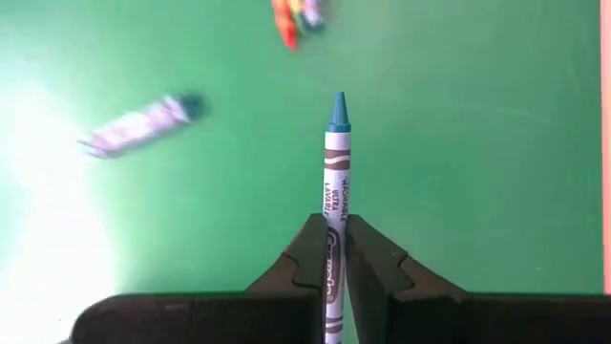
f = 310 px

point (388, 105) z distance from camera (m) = 0.185
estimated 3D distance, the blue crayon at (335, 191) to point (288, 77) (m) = 0.120
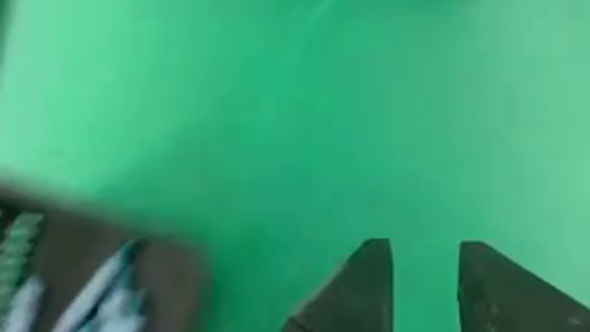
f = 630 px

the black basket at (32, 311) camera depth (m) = 0.310
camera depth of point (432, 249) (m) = 0.280
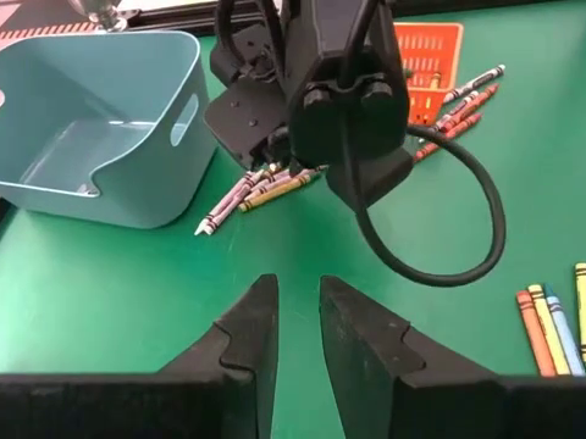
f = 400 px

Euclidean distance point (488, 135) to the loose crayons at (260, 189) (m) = 0.235
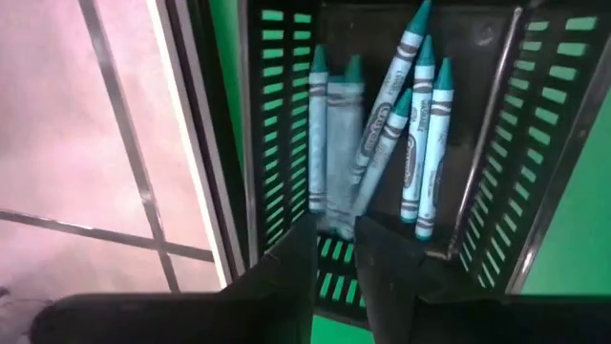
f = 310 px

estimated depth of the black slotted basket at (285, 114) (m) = 0.143
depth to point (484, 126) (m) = 0.140
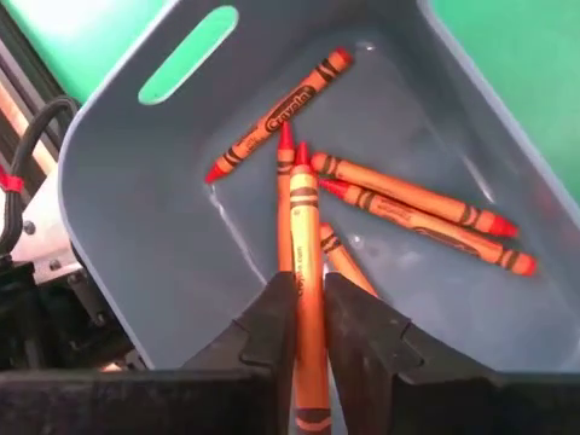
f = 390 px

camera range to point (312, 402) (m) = 0.091
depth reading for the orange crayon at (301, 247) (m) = 0.104
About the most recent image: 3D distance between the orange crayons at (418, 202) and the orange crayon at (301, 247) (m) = 0.084
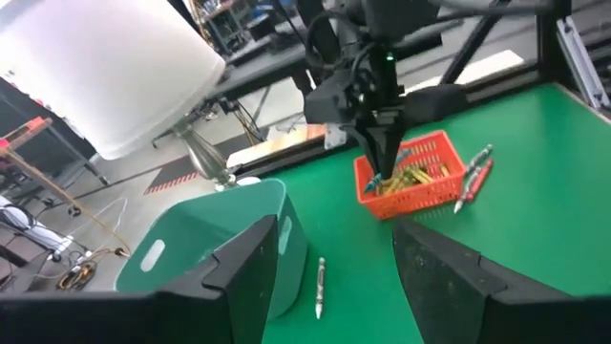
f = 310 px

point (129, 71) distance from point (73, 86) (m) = 0.072
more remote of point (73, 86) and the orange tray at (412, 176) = orange tray at (412, 176)
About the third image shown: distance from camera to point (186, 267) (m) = 0.371
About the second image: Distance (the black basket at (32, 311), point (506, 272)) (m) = 0.274
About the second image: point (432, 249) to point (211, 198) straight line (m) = 0.106
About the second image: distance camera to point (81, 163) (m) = 0.322
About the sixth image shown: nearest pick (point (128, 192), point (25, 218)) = point (25, 218)
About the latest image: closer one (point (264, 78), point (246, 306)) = point (246, 306)
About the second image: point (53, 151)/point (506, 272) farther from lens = point (53, 151)
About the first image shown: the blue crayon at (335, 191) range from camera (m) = 0.097
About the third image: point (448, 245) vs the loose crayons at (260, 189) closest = point (448, 245)
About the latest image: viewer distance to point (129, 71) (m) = 0.401
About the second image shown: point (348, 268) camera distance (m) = 0.091
